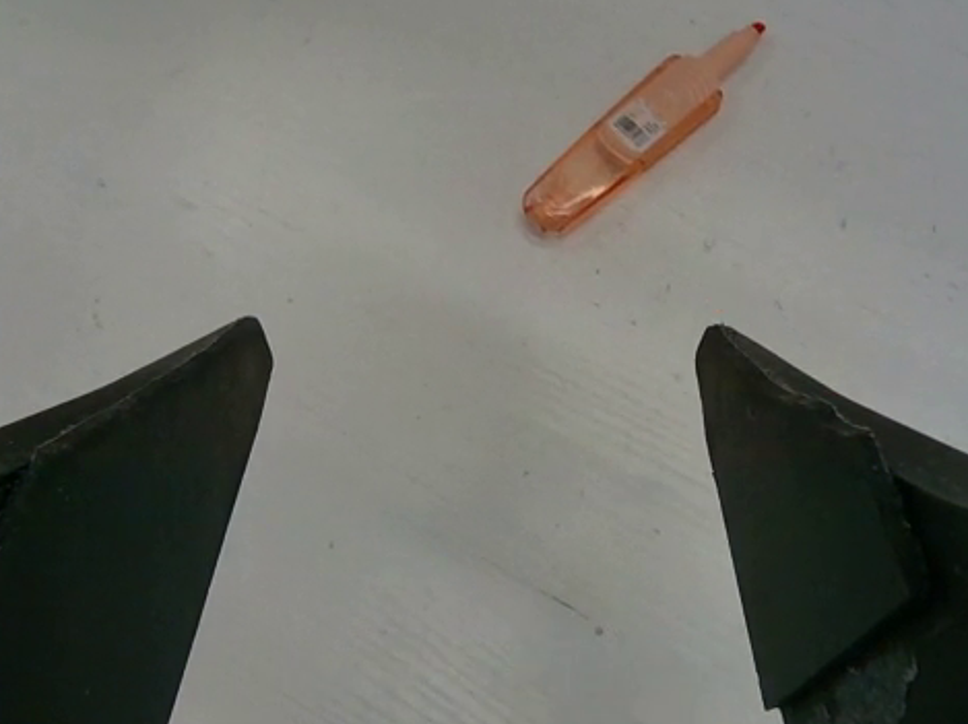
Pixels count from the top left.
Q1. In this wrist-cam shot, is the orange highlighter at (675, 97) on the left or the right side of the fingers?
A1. Right.

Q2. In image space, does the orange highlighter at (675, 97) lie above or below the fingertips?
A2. Above.

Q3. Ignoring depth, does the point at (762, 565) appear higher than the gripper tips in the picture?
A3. No.

